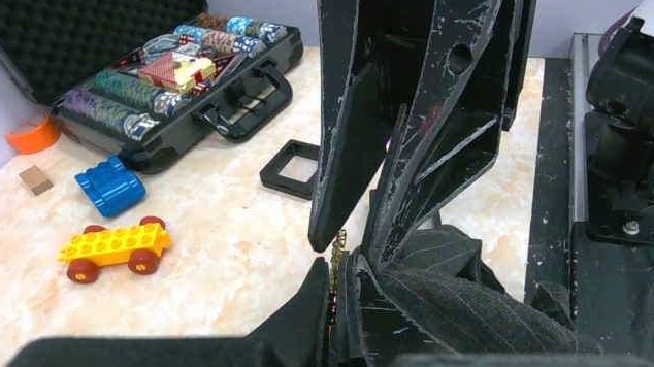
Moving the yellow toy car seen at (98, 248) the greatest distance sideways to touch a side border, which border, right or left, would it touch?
right
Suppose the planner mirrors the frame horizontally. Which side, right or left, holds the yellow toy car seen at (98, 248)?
right
